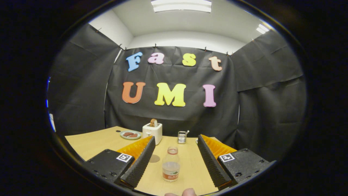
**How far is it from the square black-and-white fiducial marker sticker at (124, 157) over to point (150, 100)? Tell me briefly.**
95.2 centimetres

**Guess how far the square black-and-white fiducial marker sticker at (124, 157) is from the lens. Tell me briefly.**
About 6.2 centimetres.

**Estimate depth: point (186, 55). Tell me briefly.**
Point (186, 55) sits about 112.2 centimetres away.

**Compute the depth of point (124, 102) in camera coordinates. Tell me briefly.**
Somewhere near 98.9 centimetres.

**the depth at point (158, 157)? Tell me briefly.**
It's about 41.7 centimetres away.

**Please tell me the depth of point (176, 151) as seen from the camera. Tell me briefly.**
23.8 centimetres, roughly.

